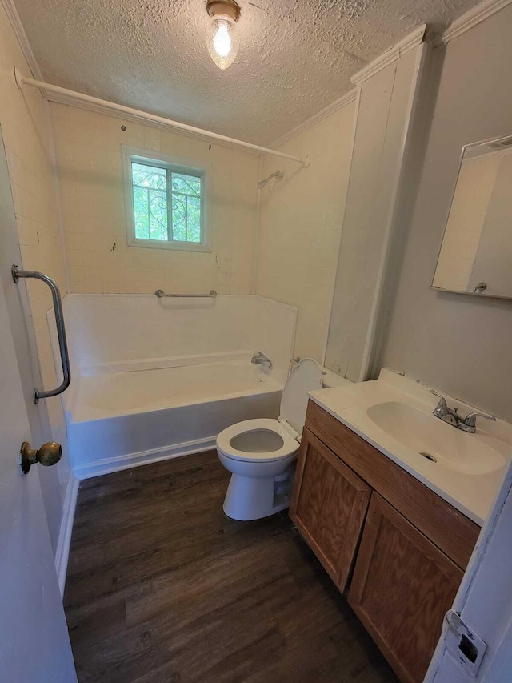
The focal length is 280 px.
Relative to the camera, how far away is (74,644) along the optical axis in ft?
3.49

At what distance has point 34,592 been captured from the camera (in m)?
0.62

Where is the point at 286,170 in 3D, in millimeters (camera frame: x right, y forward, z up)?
(252, 2311, 1403)

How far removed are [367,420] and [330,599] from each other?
848 millimetres

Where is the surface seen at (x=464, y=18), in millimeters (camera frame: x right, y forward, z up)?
(807, 1091, 1251)

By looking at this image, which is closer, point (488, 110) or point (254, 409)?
point (488, 110)

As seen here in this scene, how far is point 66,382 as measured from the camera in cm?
108

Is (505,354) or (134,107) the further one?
(134,107)

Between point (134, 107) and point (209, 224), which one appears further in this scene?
point (209, 224)

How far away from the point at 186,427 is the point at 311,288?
138 centimetres

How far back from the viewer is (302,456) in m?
1.42

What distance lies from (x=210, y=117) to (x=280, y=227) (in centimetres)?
93

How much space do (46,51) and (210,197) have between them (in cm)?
130

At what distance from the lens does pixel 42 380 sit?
1240 mm

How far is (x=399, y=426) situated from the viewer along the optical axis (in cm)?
129

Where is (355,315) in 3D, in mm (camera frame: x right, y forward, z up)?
(563, 1592, 149)

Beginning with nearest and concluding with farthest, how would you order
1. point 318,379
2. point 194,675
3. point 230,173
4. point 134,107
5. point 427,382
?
point 194,675
point 427,382
point 318,379
point 134,107
point 230,173

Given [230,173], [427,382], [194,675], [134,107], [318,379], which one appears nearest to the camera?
[194,675]

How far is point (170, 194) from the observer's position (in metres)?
2.45

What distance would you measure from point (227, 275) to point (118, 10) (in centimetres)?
181

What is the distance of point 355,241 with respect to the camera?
5.14 feet

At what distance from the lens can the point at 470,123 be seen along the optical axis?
3.73 feet

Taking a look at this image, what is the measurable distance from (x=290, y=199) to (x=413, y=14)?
1225 mm
